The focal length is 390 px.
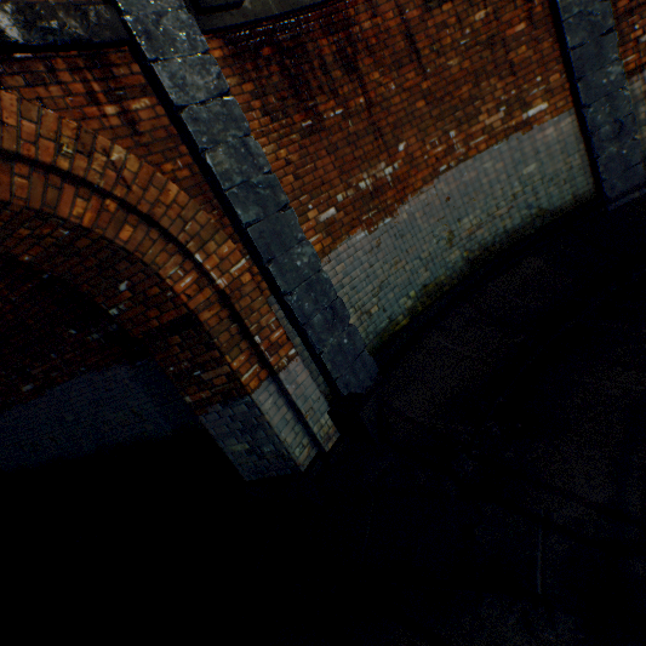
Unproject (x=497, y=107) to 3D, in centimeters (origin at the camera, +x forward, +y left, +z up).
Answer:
(562, -256, 315)

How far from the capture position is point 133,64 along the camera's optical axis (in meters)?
3.49

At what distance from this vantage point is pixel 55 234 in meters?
3.08

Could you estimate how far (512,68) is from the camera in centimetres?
552

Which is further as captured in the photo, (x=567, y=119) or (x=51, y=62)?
(x=567, y=119)

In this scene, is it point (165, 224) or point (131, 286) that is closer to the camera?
point (165, 224)

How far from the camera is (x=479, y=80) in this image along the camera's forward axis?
18.0 ft

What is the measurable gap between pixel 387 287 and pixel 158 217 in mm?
3045

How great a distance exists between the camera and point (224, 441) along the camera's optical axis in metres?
4.38

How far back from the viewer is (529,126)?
5768 mm

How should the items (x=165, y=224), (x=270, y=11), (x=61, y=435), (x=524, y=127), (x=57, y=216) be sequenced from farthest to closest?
(x=61, y=435) → (x=524, y=127) → (x=270, y=11) → (x=165, y=224) → (x=57, y=216)

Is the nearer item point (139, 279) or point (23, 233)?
point (23, 233)

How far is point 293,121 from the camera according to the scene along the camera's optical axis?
452cm

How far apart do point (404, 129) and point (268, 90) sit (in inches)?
76.3

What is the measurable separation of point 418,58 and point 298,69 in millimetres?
1795

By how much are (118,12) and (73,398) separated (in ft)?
17.2

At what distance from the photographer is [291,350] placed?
4.16 meters

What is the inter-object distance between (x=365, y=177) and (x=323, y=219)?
909mm

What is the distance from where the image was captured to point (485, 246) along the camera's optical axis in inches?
237

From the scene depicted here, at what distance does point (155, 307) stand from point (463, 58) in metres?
5.26

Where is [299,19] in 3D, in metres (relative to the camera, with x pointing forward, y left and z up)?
(4.53, 0.26, 3.49)

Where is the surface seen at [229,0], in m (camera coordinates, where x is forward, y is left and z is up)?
(3.87, 0.91, 3.16)

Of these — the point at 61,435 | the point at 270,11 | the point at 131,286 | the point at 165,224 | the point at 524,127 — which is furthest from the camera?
the point at 61,435
